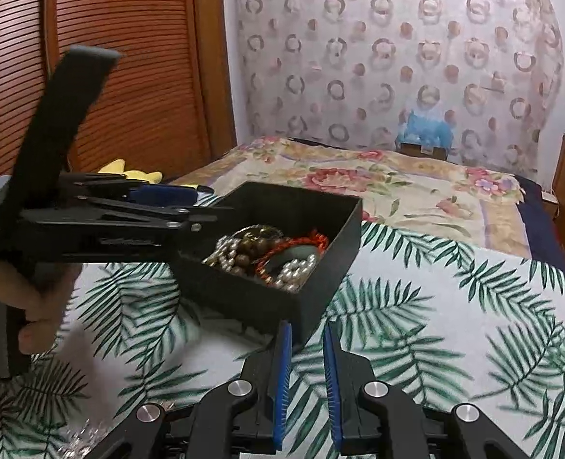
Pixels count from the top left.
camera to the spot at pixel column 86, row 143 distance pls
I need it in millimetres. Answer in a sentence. The spot at pixel column 86, row 143 is at a depth of 853 mm.
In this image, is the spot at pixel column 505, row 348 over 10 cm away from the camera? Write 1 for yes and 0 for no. 1
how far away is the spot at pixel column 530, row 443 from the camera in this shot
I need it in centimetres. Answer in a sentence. From the lens, the spot at pixel column 530, row 443 is about 10 cm away.
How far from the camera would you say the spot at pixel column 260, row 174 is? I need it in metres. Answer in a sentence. The z-distance from the camera to the spot at pixel column 260, row 174 is 1.23 m.
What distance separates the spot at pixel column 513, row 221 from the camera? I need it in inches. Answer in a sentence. In camera coordinates, the spot at pixel column 513, row 221 has a depth of 31 in.
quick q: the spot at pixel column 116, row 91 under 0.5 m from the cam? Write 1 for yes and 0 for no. 0
